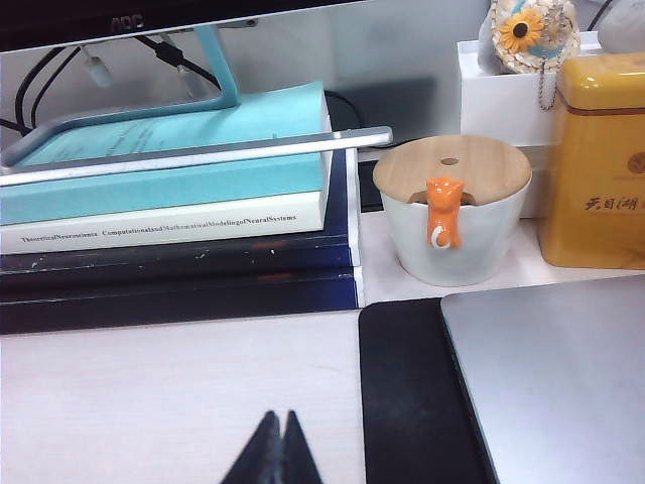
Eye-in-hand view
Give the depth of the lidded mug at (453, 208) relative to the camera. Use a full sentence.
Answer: The camera sees the lidded mug at (453, 208) at a depth of 27.2 cm.
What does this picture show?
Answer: It shows a desk with a monitor standing on a stack of books, a lidded cup with an orange cat figure, a yellow container, and a flat silver object beside a black surface.
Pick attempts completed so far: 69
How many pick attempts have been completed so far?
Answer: 69 pick attempts have been completed so far.
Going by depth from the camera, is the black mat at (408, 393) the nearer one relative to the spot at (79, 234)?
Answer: yep
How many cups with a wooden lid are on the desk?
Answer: There is one cup with a wooden lid.
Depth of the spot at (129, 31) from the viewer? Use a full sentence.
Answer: The estimated depth of the spot at (129, 31) from the camera is 32.7 cm.
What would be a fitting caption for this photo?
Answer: Desk with stacked books and a cat cup
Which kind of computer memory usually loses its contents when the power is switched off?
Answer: RAM usually loses its contents when the power is switched off.
